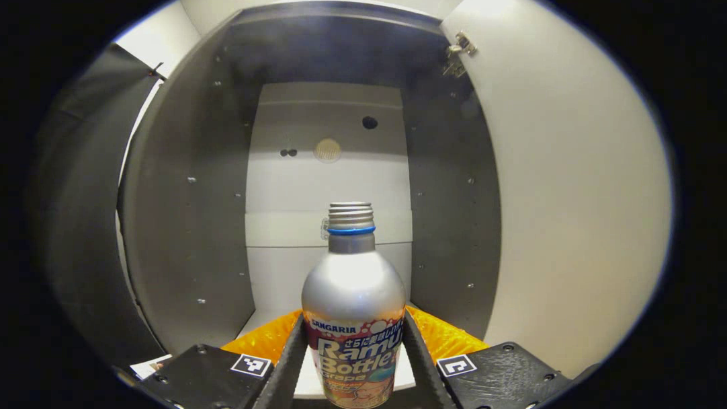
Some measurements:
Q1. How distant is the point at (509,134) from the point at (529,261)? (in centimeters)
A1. about 15.9 centimeters

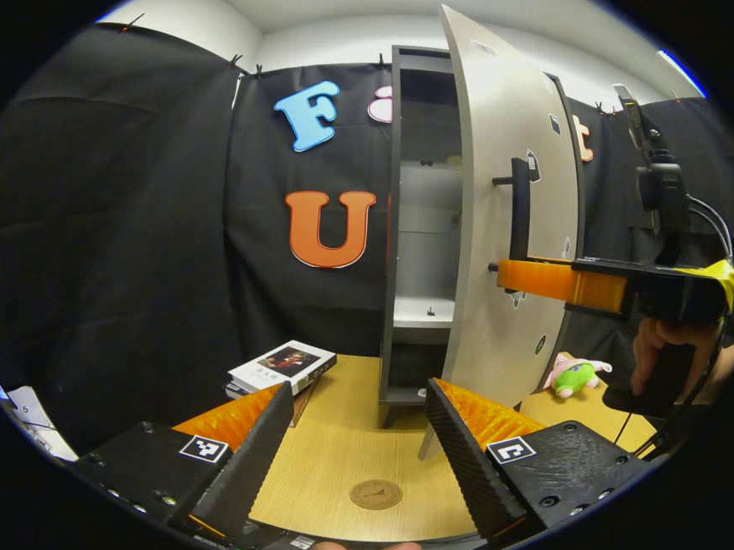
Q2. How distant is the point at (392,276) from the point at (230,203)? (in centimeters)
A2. about 74.7 centimeters

